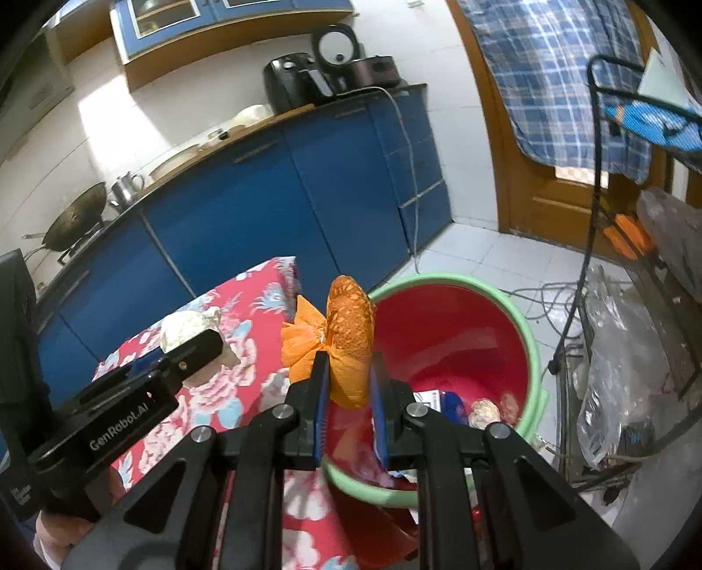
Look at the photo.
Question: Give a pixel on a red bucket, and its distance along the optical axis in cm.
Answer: <533, 351>, 19.3 centimetres

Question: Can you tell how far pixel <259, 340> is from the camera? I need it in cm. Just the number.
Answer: 31.1

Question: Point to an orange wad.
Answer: <347, 338>

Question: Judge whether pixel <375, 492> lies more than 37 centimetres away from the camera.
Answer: no

